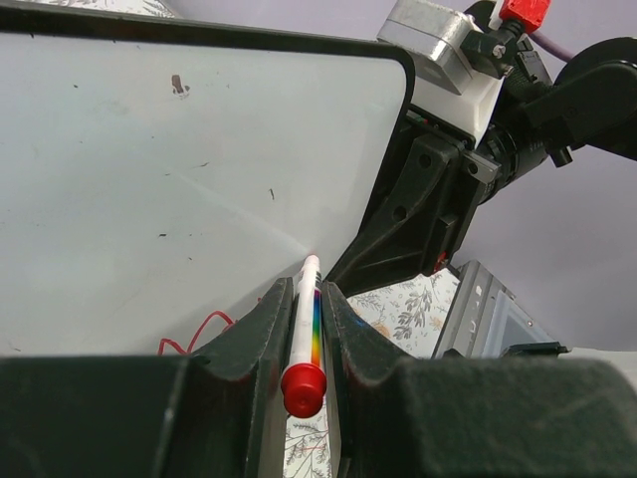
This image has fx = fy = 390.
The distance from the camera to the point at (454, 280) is 22.9 inches.
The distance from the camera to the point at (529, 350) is 14.4 inches.
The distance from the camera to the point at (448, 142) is 8.0 inches.
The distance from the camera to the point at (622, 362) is 11.6 inches.
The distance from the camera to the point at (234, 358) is 3.0 inches.
